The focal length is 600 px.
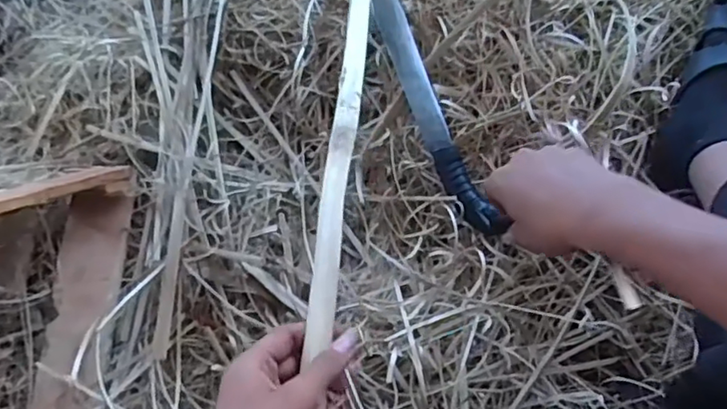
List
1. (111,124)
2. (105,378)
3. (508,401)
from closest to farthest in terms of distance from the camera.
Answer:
(508,401), (105,378), (111,124)

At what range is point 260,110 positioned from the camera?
2.765ft

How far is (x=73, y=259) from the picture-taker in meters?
0.789

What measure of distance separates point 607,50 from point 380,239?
36.9 centimetres

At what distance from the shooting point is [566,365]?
2.191 ft

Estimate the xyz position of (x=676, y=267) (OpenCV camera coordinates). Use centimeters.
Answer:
(17.0, 3.4, 31.2)

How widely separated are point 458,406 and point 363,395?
103mm

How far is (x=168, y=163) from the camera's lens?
806 millimetres

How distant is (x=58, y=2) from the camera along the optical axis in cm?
96.1

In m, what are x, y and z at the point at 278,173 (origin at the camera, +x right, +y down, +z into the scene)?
(-0.113, -0.043, 0.816)

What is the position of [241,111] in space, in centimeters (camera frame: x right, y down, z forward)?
(-17.3, -13.5, 86.6)

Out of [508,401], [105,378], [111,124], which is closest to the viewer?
[508,401]

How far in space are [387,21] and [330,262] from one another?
43.4 cm

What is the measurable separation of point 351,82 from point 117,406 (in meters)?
0.446

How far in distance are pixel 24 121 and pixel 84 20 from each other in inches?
7.11

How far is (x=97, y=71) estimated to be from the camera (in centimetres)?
89.5

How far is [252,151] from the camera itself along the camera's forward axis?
0.837 meters

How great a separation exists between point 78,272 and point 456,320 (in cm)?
47.3

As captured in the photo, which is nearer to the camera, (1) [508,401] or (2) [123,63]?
(1) [508,401]

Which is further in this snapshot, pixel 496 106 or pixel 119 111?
pixel 119 111

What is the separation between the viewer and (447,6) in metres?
0.793

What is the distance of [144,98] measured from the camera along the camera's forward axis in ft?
2.863

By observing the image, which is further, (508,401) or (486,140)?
(486,140)
